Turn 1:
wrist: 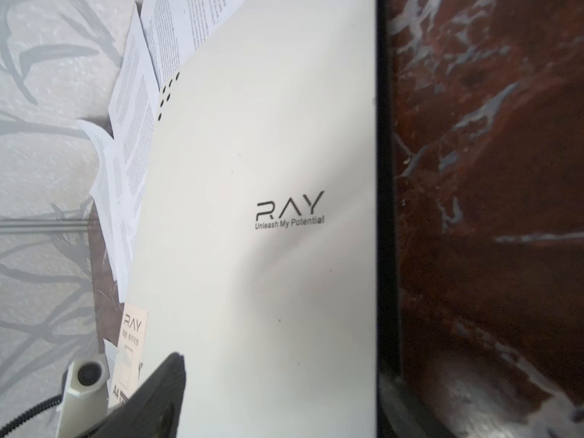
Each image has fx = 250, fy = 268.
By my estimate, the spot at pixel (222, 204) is 6 inches from the camera.
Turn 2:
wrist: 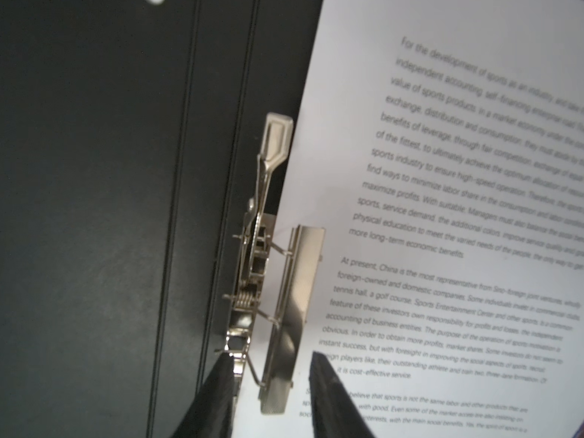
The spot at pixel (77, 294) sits 4 inches from the camera.
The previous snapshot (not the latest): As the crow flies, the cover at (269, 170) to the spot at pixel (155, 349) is 7 inches.
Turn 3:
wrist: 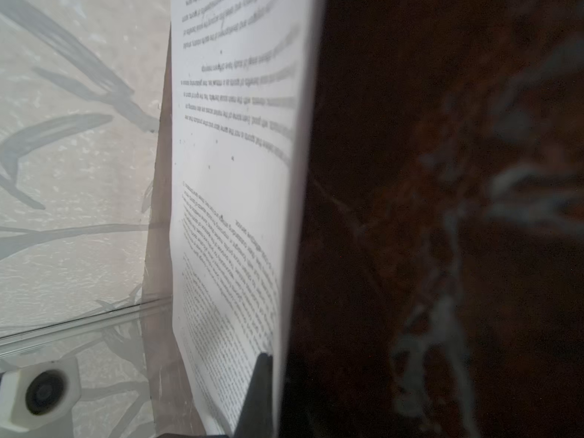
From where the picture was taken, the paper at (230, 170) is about 5 inches away.
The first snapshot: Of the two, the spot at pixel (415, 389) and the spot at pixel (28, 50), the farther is the spot at pixel (28, 50).
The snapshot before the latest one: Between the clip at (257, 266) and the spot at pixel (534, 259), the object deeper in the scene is the spot at pixel (534, 259).
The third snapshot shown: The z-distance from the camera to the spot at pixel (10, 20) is 6 inches.
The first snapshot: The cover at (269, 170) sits 5 inches from the camera.
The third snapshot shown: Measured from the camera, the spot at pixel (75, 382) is 6 inches away.
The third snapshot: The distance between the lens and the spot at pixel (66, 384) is 6 inches.
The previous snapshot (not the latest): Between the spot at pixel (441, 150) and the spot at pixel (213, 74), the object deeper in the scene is the spot at pixel (441, 150).
